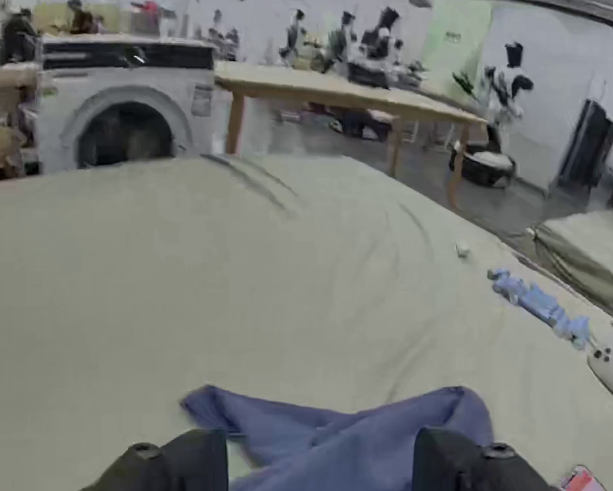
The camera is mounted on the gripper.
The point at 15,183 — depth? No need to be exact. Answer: Approximately 65 cm.
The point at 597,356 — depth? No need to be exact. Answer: Approximately 47 cm.
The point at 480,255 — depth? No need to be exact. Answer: Approximately 74 cm.
